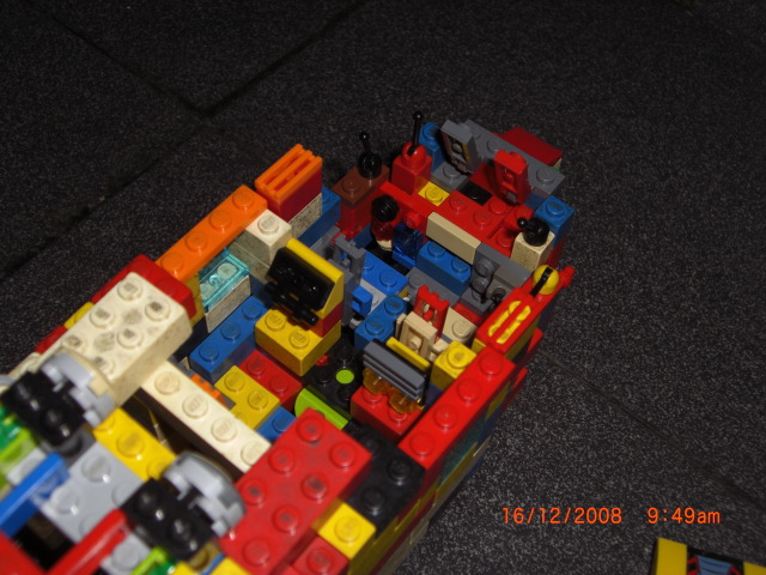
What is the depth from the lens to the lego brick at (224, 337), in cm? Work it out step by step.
Opposite edges: (198, 373), (266, 307)
Real size parallel to the image plane ≈ 2.5 cm
Size in the image = √((266 − 198)² + (373 − 307)²) = 95 px
Focal length ≈ 1040 px
Distance from the camera = focal length × real size / size in the image = 1040 × 2.5 / 95 = 27.4 cm
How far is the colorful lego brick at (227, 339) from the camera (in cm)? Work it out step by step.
Opposite edges: (198, 373), (265, 306)
Real size parallel to the image plane ≈ 2.5 cm
Size in the image = √((265 − 198)² + (373 − 306)²) = 95 px
Distance from the camera = focal length × real size / size in the image = 1040 × 2.5 / 95 = 27.4 cm
